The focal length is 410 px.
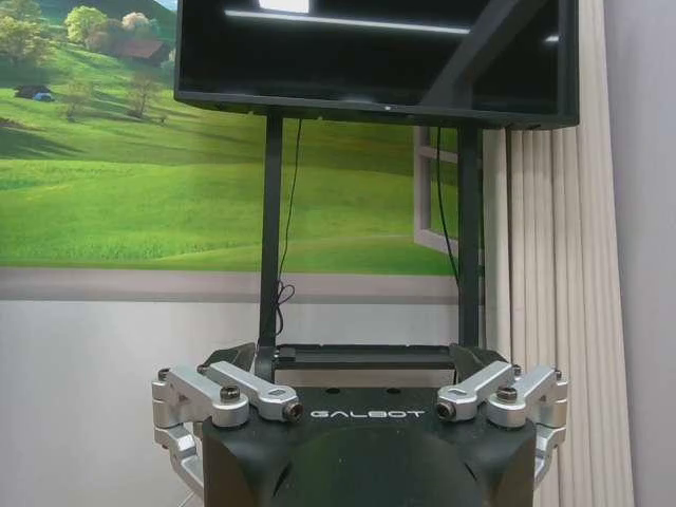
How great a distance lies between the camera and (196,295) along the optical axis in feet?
3.658

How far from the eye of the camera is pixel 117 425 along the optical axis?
3.506 feet

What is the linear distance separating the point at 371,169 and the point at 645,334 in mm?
861

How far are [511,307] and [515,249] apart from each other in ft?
0.508

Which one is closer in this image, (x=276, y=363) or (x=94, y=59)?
(x=276, y=363)

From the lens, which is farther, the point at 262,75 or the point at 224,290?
the point at 224,290

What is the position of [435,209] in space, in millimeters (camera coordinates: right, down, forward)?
(306, -139, 1221)

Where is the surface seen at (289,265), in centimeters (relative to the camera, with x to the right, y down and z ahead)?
(-11.7, 2.5, 115.3)

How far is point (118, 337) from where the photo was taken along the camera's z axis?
3.550ft

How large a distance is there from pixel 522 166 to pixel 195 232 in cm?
90.4

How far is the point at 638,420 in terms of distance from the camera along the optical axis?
1.099m

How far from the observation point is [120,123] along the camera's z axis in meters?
1.115

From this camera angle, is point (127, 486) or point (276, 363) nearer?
point (276, 363)

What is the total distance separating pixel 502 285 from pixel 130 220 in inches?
39.59

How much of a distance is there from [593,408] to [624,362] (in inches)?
6.59

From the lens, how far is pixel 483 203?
3.796 ft

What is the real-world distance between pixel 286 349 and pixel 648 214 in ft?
3.318

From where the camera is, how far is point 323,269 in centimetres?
116.6

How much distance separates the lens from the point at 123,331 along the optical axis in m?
1.084

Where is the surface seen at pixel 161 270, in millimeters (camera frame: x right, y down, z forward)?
(-459, 38, 1106)

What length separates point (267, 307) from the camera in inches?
39.96
